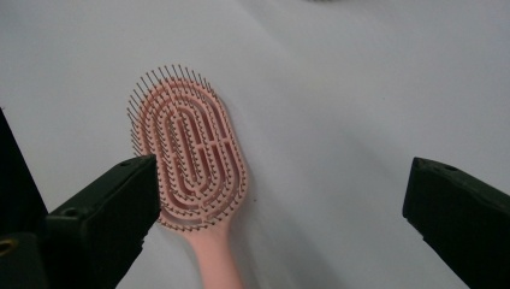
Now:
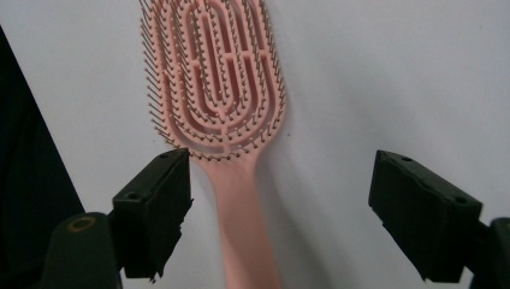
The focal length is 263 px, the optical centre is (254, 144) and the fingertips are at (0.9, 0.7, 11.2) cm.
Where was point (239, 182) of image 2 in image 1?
[216, 246]
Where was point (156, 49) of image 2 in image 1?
[144, 149]
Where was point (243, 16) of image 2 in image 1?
[208, 115]
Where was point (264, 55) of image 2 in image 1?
[227, 142]
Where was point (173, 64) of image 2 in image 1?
[157, 158]
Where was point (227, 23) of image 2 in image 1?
[196, 122]
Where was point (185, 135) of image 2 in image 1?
[170, 213]
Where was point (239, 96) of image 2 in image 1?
[210, 176]
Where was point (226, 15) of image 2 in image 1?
[195, 116]
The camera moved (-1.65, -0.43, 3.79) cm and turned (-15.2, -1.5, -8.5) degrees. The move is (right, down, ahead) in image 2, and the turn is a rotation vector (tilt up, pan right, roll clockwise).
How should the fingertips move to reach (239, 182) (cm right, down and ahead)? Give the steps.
Match in image 1: (216, 246)
Lens distortion: small
With the camera's turn undone = (216, 246) rotated by (15.2, 1.5, 8.5) degrees = (216, 166)
Parallax in x = 216 − 239 = -23 px
Pixels from centre = 216 − 254 = -38 px
Depth = (focal length × move right − pixels from centre × move ahead) / parallax = (263 × (-1.65) − (-38) × 3.79) / (-23) = (-433.95 − (-144.02)) / (-23) = -289.93 / (-23) = 12.6 cm
Right of the camera = (x − centre x) × depth / focal length = (239 − 254) × 12.6 / 263 = -0.7 cm
Down from the camera = (y − centre y) × depth / focal length = (182 − 144) × 12.6 / 263 = 1.8 cm
From the fingertips = (right, down, depth) − fingertips = (-0.7, 1.8, 12.6) − (0.9, 0.7, 11.2) = (-1.6, 1.1, 1.4) cm
Is that point where the fingertips would close? maybe
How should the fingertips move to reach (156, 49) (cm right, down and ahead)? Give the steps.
Match in image 1: (144, 149)
Lens distortion: small
With the camera's turn undone = (144, 149) rotated by (15.2, 1.5, 8.5) degrees = (154, 62)
Parallax in y = 62 − 49 = 13 px
Pixels from centre = 62 − 144 = -82 px
Depth = (focal length × move down − pixels from centre × move ahead) / parallax = (263 × (-0.43) − (-82) × 3.79) / 13 = (-113.09 − (-310.78)) / 13 = 197.69 / 13 = 15.2 cm
Right of the camera = (x − centre x) × depth / focal length = (156 − 254) × 15.2 / 263 = -5.7 cm
Down from the camera = (y − centre y) × depth / focal length = (49 − 144) × 15.2 / 263 = -5.5 cm
From the fingertips = (right, down, depth) − fingertips = (-5.7, -5.5, 15.2) − (0.9, 0.7, 11.2) = (-6.6, -6.2, 4.0) cm
Is that point where the fingertips would close? no
